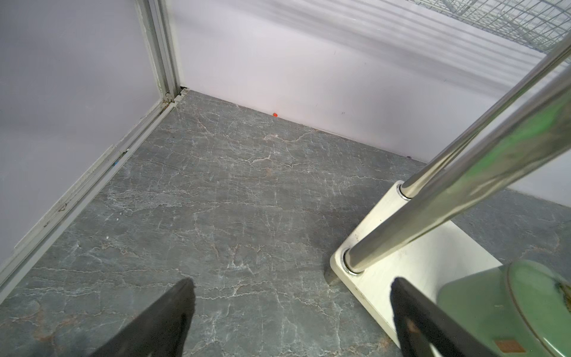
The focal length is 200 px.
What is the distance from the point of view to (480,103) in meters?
0.411

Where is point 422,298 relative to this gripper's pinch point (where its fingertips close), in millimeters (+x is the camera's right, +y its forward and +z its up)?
(51, -19, 7)

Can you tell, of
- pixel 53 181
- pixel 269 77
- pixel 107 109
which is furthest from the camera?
pixel 269 77

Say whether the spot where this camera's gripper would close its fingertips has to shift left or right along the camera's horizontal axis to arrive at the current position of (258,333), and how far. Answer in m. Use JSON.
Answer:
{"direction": "left", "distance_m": 0.033}

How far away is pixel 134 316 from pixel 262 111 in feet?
1.333

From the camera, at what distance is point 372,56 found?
379mm

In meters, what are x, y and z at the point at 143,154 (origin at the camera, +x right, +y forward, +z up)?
(-0.236, 0.327, 0.033)

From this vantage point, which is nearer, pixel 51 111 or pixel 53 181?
pixel 51 111

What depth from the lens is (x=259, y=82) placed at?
1.434 feet

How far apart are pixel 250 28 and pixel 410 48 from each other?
295 mm

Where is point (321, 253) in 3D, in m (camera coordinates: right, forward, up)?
(0.051, 0.301, -0.108)

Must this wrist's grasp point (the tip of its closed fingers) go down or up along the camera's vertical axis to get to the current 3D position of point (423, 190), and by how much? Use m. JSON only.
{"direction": "up", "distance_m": 0.041}

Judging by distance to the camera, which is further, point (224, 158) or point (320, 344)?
point (224, 158)

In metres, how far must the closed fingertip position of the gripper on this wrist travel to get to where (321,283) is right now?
0.206

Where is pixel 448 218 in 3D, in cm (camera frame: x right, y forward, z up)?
(10.6, 13.2, -2.6)

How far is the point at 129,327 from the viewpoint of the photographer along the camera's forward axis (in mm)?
67

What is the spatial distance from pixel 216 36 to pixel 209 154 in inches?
8.62

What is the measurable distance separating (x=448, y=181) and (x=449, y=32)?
367 millimetres

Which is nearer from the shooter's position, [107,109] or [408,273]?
[408,273]

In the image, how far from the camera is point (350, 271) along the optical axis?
226mm

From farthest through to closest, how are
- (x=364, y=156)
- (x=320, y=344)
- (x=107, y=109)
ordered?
(x=364, y=156)
(x=107, y=109)
(x=320, y=344)

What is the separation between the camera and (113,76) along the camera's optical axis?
329 mm

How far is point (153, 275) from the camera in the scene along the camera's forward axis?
0.237 meters

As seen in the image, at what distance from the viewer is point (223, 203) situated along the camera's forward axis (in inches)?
12.22

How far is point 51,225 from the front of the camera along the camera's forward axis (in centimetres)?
26.1

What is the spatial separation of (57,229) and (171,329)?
0.283m

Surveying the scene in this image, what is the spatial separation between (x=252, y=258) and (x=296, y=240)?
6.8 cm
